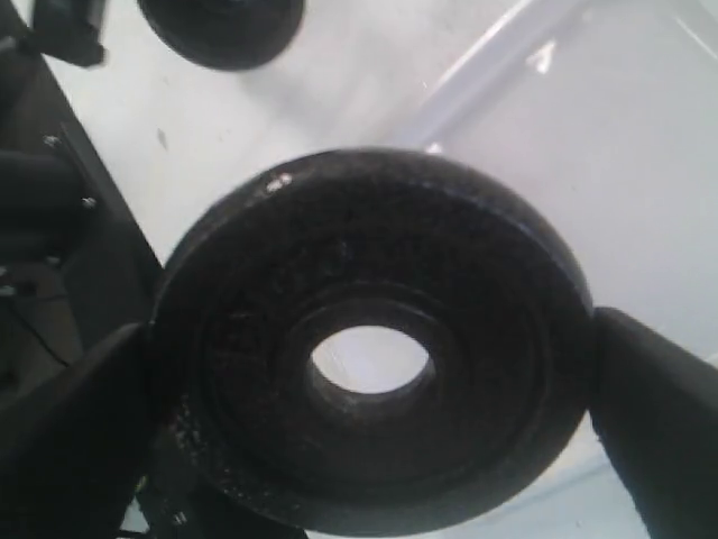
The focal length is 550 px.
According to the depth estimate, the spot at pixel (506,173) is 11.6in from the camera.
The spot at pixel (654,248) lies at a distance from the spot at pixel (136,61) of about 15.8in.
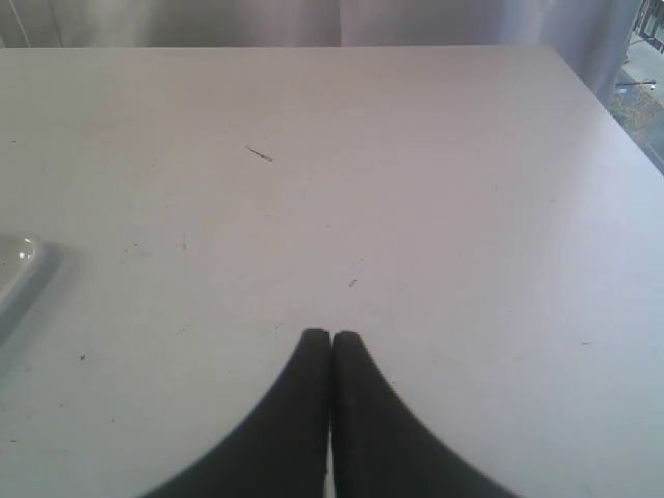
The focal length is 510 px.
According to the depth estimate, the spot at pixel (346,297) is 13.2in from the camera.
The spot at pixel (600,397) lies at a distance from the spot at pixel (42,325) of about 13.0in.
